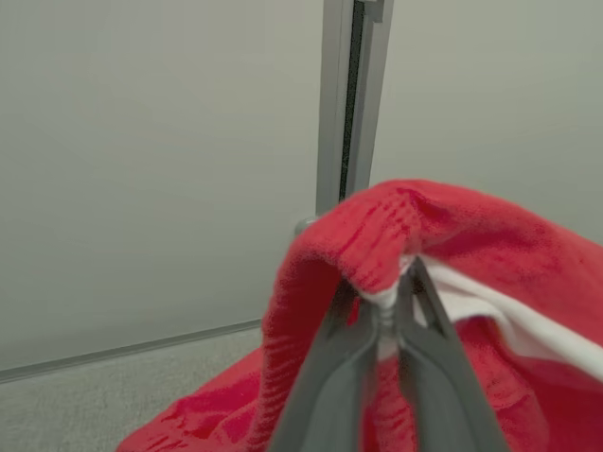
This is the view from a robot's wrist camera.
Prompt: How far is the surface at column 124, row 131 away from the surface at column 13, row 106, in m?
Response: Approximately 0.071 metres.

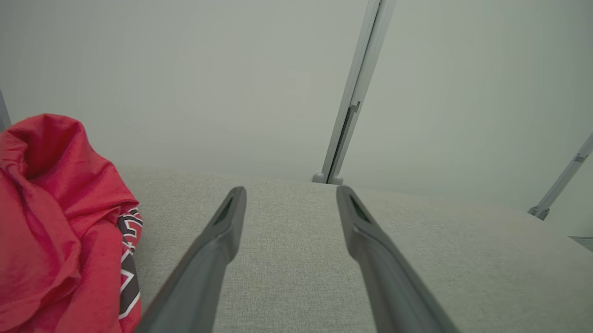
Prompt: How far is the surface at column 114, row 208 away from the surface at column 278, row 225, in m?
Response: Approximately 0.191 metres.

